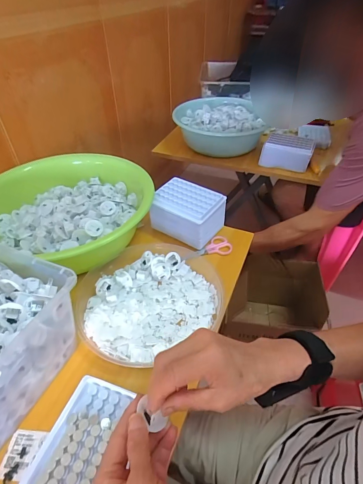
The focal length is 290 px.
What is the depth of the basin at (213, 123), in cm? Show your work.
Opposite edges: (174, 122), (264, 123)
True span ≈ 27.9 cm
Span in pixels = sqrt((264 - 174)^2 + (123 - 122)^2) = 90 px
Distance from the camera = focal length * true span / span in pixels = 290 * 27.9 / 90 = 89.9 cm
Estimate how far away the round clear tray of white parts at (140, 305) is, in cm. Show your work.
Opposite edges: (74, 305), (223, 305)
True span ≈ 24.7 cm
Span in pixels = 223 - 74 = 149 px
Distance from the camera = focal length * true span / span in pixels = 290 * 24.7 / 149 = 48.1 cm
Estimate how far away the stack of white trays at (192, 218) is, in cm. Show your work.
Opposite edges: (153, 199), (223, 227)
True span ≈ 15.4 cm
Span in pixels = sqrt((223 - 153)^2 + (227 - 199)^2) = 75 px
Distance from the camera = focal length * true span / span in pixels = 290 * 15.4 / 75 = 59.5 cm
